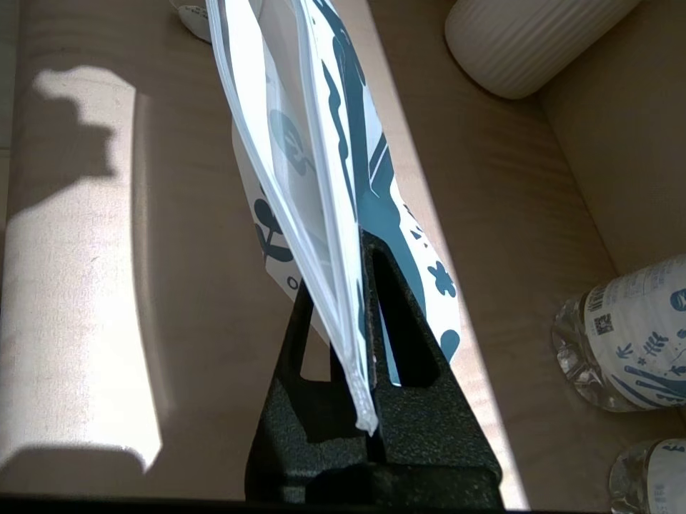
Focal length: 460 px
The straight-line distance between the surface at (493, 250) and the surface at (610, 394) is 9 cm.
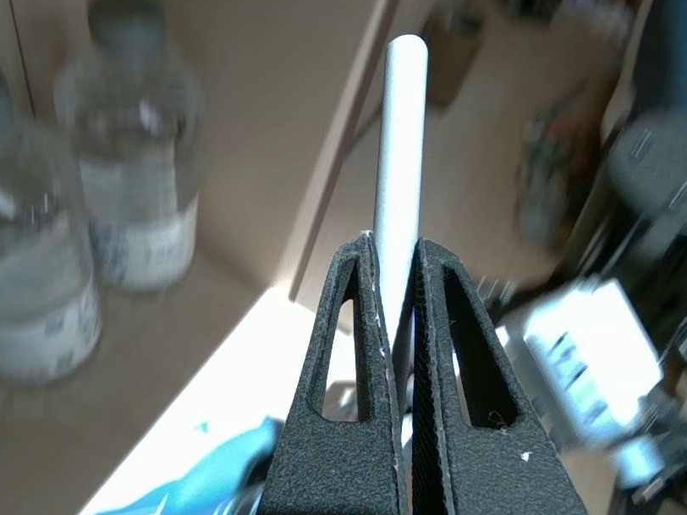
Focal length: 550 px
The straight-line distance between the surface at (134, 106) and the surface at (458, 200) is 149 cm.
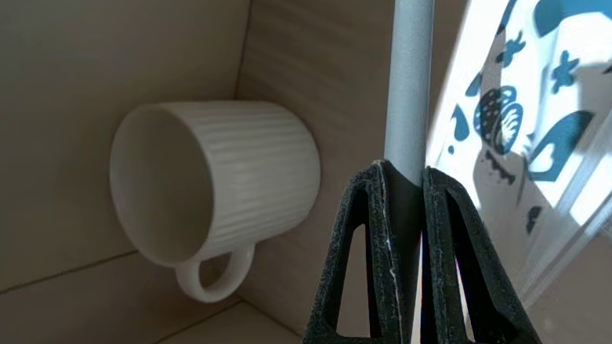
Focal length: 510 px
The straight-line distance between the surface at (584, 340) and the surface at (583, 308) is 2 cm.
